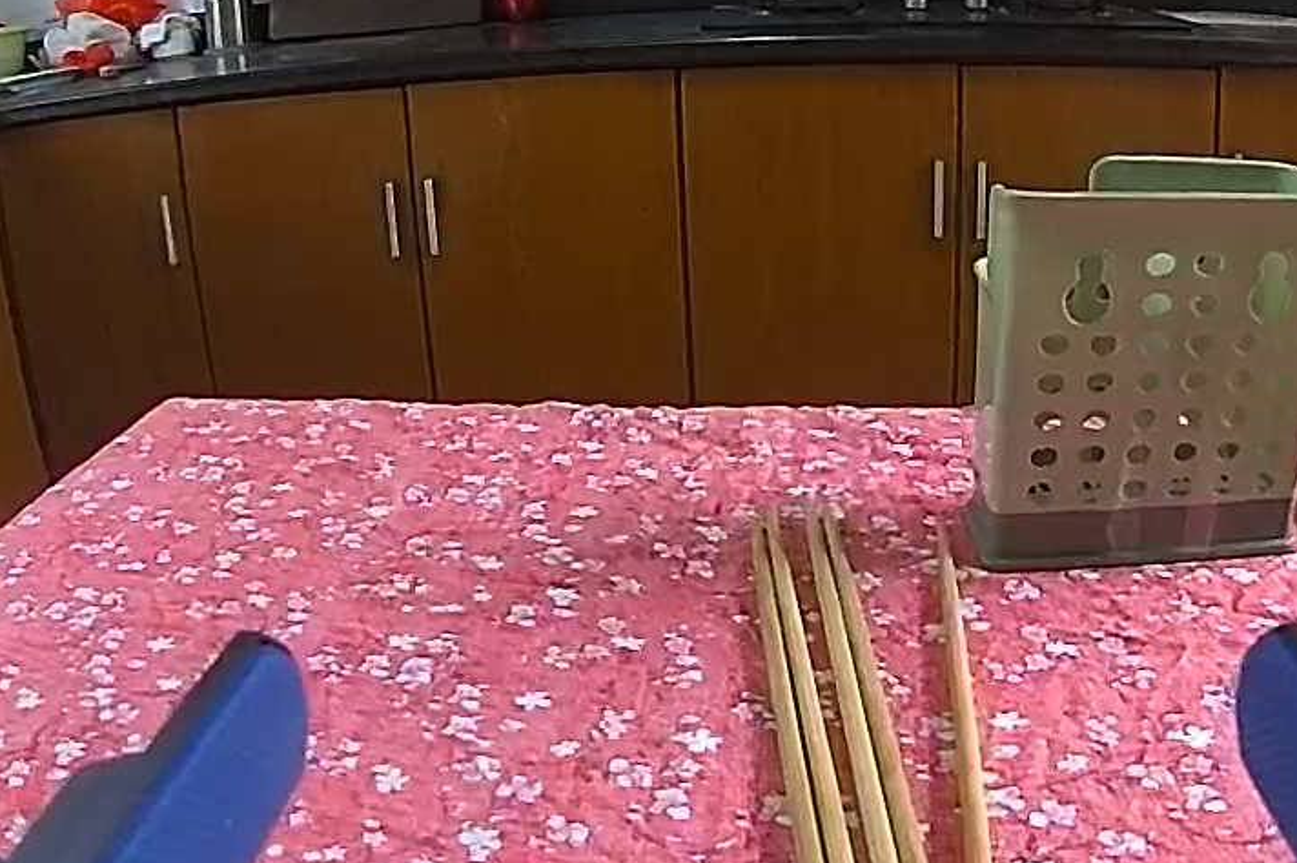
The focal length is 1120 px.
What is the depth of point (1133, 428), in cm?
39.3
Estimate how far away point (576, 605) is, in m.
0.391
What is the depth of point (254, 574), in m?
0.402
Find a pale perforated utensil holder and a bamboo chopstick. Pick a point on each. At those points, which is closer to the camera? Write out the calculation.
Pale perforated utensil holder: pixel (1152, 315), depth ~ 37.7 cm
Bamboo chopstick: pixel (960, 685), depth ~ 33.3 cm
Comparison: 33.3 < 37.7
Closer: bamboo chopstick
